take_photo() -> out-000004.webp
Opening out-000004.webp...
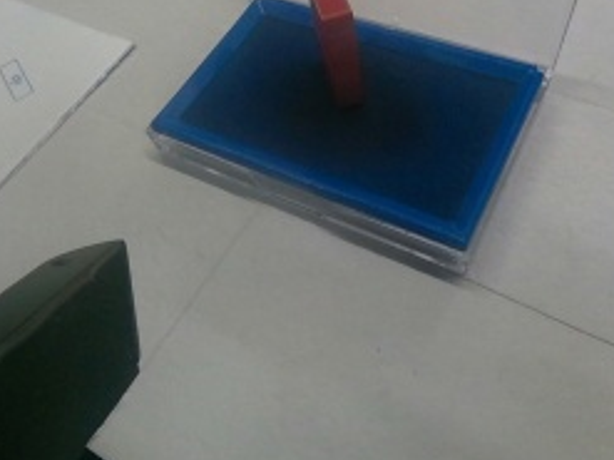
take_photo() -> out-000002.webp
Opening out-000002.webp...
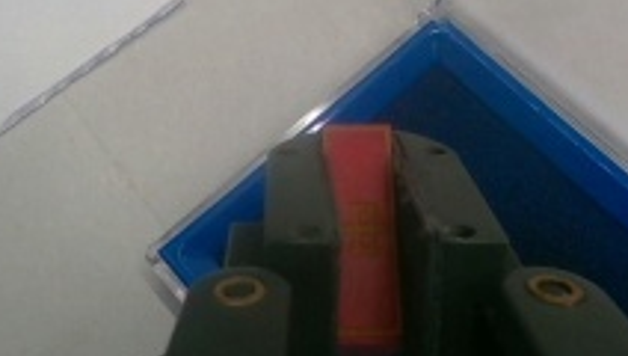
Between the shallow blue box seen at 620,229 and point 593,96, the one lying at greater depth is point 593,96.
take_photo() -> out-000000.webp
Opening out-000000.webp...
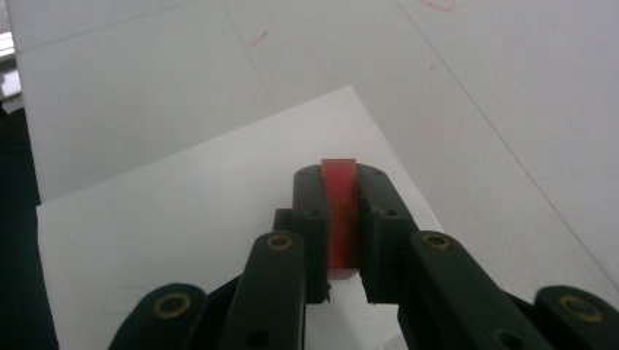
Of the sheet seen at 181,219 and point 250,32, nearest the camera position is the sheet seen at 181,219.
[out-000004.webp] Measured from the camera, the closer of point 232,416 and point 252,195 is point 232,416.
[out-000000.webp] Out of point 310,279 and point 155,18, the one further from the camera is point 155,18.
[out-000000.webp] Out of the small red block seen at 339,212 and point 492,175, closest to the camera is the small red block seen at 339,212.
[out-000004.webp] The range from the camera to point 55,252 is 8.6 in.
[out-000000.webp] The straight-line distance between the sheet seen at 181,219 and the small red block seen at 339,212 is 2.8 in.
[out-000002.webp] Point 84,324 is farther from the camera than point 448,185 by 2.1 in.
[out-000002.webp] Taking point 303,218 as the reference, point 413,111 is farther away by 2.3 in.
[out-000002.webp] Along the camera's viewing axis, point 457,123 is 5.5 in out.
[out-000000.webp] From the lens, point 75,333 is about 4.5 in away.
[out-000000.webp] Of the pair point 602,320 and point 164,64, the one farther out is point 164,64.
